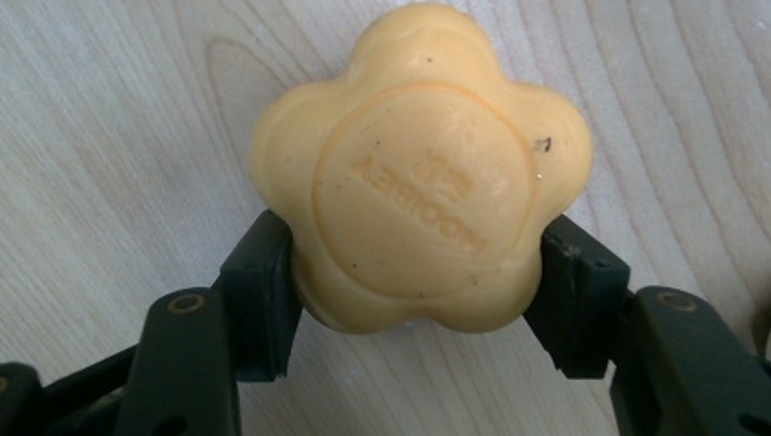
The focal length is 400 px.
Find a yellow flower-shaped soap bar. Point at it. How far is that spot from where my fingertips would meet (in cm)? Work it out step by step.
Where the fingertips would meet: pixel (416, 240), depth ≈ 11.2 cm
Yellow flower-shaped soap bar: pixel (420, 157), depth ≈ 6.8 cm
Ahead = object depth - fingertip depth = 6.8 - 11.2 = -4.4 cm
Right of the fingertips ≈ -0.3 cm
Down from the fingertips ≈ -1.7 cm
Straight-line distance = sqrt(ahead^2 + right^2 + down^2) = sqrt((-4.4)^2 + (-0.3)^2 + (-1.7)^2) = 4.7 cm
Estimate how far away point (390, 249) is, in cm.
7.3
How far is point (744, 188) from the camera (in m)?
0.104
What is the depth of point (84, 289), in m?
0.109
